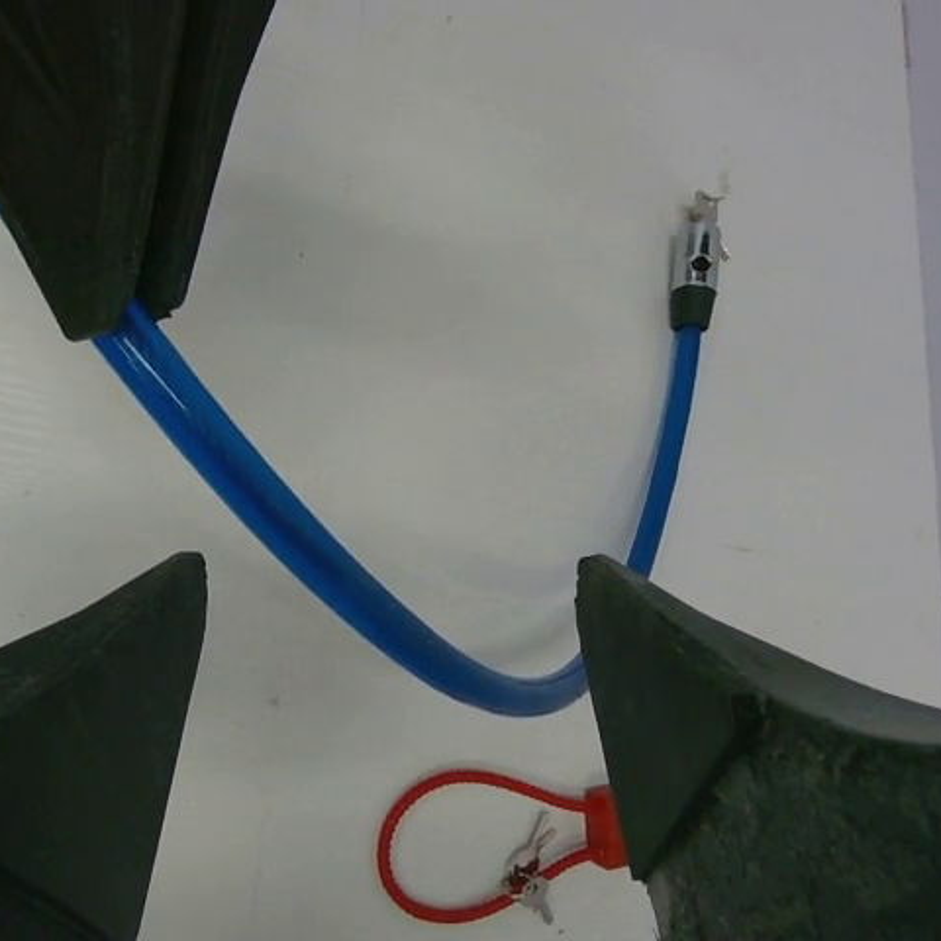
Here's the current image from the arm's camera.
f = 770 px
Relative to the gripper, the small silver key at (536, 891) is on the right.
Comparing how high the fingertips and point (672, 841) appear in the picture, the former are higher.
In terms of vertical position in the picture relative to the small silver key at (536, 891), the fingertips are further up.
